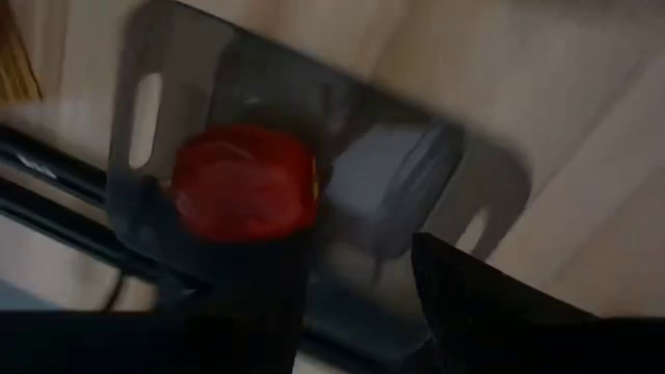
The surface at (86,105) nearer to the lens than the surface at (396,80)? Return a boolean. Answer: False
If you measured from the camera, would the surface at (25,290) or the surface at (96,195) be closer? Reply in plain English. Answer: Of the two, the surface at (25,290) and the surface at (96,195), the one nearest the camera is the surface at (96,195).
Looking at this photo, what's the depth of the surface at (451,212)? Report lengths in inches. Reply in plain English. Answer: The camera depth at the surface at (451,212) is 10 in.
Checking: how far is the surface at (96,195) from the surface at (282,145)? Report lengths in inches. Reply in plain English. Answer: Measured point to point, the surface at (96,195) and the surface at (282,145) are 7 in apart.
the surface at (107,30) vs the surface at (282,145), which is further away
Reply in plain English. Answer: When the surface at (107,30) and the surface at (282,145) are compared by camera distance, the farther is the surface at (107,30).
